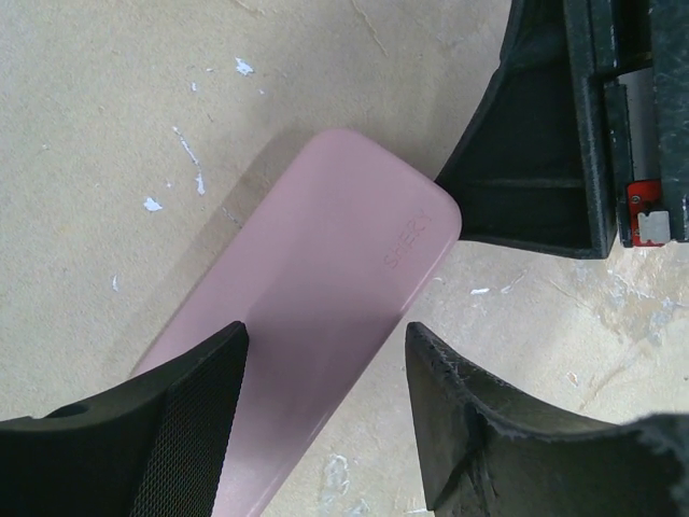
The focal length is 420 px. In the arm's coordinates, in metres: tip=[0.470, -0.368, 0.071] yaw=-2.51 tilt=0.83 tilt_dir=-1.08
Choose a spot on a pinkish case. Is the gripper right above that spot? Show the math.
Pinkish case: pixel (338, 250)
Spot straight below the gripper: (325, 330)
Error right in the image ≈ 0.005 m
Error up in the image ≈ 0.029 m
Image right, in the arm's axes = (cos(yaw), sin(yaw)) = (cos(-2.51), sin(-2.51)) = (-0.807, -0.590)
Image up, in the arm's axes = (-sin(yaw), cos(yaw)) = (0.590, -0.807)
Move = error right × image right + error up × image up = 0.005 × (-0.807, -0.590) + 0.029 × (0.590, -0.807) = (0.013, -0.026) m
Target = tip + move = (0.470, -0.368) + (0.013, -0.026) = (0.483, -0.394) m
Length of the move = √(0.013² + (-0.026)²) = 0.029 m
Lined up (within 0.02 m)? 0.029 ≥ 0.02, so no
